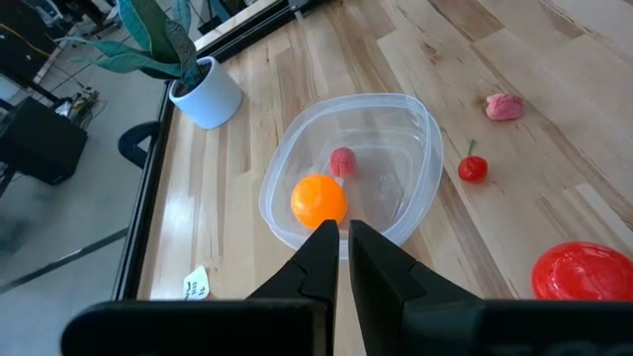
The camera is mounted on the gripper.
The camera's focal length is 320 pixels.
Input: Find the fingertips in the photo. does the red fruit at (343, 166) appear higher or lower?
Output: higher
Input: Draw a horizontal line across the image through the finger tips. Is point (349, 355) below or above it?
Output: below
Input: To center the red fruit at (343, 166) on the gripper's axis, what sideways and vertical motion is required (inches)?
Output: right 0.6 in / down 1.9 in
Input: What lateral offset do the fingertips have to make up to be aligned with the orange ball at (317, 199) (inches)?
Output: left 0.5 in
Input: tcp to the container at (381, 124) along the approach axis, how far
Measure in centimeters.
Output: 26.7 cm
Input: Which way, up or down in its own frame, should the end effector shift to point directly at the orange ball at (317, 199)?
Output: down
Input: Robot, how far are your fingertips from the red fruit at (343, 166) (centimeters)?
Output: 23.7 cm
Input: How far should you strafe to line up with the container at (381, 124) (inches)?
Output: right 2.3 in
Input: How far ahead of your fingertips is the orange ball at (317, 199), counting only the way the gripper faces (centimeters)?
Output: 17.5 cm
